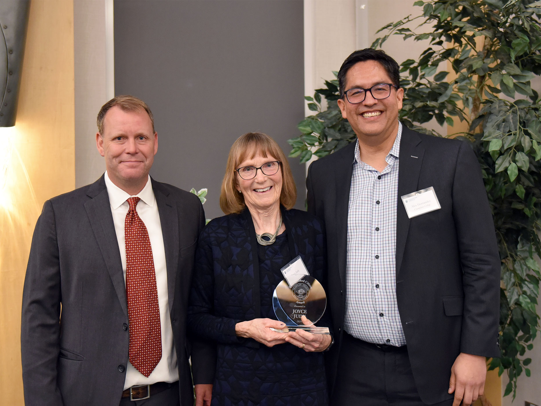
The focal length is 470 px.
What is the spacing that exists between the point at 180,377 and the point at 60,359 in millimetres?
409

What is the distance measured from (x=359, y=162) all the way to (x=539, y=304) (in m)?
1.49

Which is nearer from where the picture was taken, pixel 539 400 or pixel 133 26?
pixel 539 400

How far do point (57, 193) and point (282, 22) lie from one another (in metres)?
2.09

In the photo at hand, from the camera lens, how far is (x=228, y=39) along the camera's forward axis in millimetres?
3441

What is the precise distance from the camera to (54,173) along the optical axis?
246 cm

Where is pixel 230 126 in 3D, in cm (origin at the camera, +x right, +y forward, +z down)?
(-29, 344, -56)

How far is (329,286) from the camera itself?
1.81m

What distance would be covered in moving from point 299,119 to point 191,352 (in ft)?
7.38

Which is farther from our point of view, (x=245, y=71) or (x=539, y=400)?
(x=245, y=71)

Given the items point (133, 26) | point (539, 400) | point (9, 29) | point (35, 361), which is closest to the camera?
point (35, 361)

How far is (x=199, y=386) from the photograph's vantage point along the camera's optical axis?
1.72m

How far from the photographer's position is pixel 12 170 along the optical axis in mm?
2388

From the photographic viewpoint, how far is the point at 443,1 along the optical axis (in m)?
2.24

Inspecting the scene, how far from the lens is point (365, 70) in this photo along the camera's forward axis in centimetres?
180

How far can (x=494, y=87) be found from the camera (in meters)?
2.16

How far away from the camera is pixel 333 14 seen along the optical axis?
356cm

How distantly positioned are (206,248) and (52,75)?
1.44 m

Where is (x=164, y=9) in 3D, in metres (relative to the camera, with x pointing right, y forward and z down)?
(-0.74, 3.29, -1.35)

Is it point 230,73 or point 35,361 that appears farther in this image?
point 230,73

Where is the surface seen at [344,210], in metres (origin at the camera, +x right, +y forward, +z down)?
(0.29, 1.82, 0.03)

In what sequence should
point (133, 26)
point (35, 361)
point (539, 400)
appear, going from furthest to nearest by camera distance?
point (133, 26), point (539, 400), point (35, 361)

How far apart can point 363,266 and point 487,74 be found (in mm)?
1181
